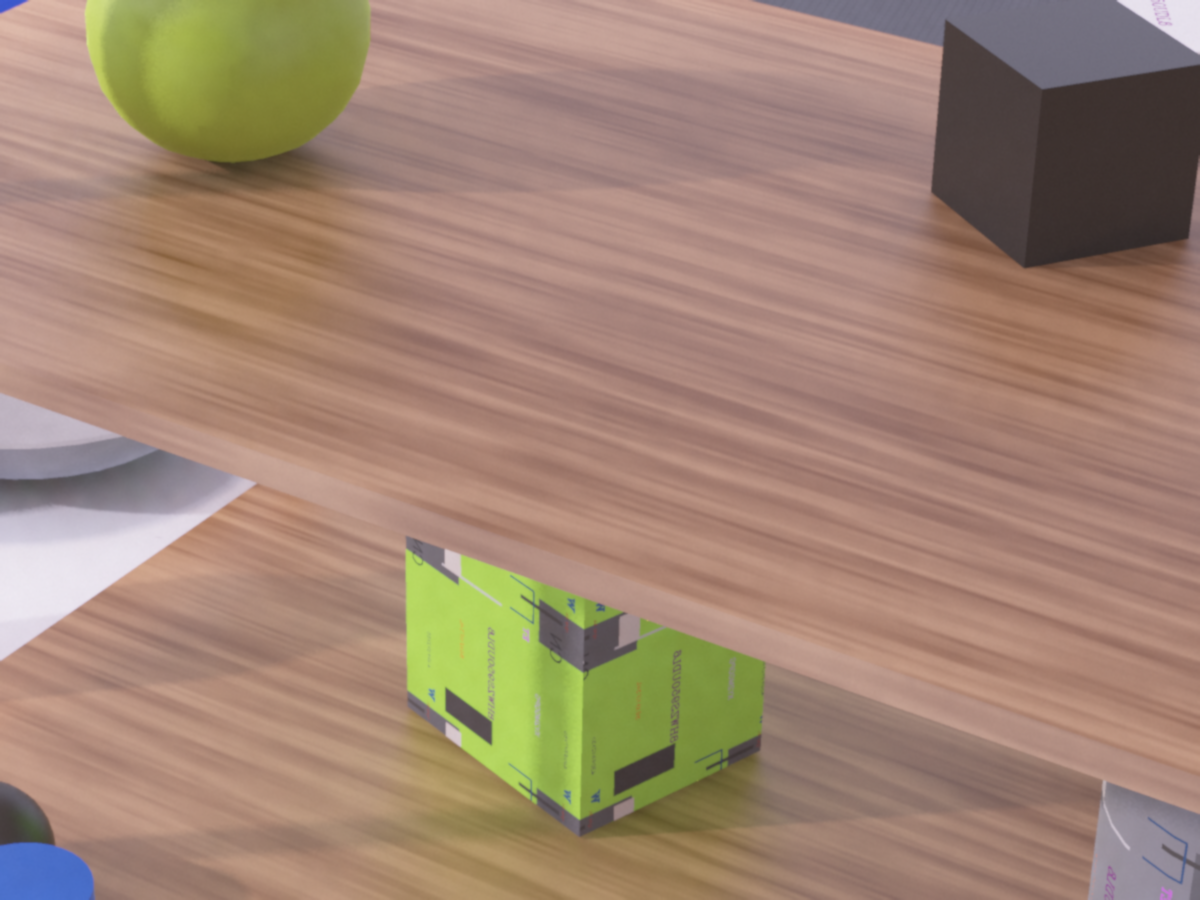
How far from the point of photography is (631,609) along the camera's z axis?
0.562 metres

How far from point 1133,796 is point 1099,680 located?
123 mm

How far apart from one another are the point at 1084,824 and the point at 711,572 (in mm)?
285

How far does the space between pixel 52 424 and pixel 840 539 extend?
18.90 inches

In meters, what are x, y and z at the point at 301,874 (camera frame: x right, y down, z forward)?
(-0.077, 0.110, 0.787)

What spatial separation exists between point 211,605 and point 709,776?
16.6cm

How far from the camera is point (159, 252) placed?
672mm

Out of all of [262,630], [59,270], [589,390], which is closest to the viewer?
[589,390]

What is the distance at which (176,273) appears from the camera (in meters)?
0.664

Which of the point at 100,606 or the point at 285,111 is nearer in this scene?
the point at 285,111

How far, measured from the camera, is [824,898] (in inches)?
30.84

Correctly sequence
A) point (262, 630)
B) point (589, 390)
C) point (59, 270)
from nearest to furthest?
point (589, 390) < point (59, 270) < point (262, 630)

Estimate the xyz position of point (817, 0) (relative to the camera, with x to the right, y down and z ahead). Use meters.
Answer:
(0.217, -0.449, 3.041)

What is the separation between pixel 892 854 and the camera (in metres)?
0.800

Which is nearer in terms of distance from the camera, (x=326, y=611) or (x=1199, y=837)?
(x=1199, y=837)

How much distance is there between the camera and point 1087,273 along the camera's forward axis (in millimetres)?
673

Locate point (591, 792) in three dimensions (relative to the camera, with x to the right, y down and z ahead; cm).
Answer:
(-0.2, 9.0, 79.8)

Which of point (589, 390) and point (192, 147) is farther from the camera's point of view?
point (192, 147)

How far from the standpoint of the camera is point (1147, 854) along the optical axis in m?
0.649

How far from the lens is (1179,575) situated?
56.4 cm

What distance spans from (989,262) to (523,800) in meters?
0.223

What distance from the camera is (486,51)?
777mm

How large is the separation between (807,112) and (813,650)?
0.237 meters
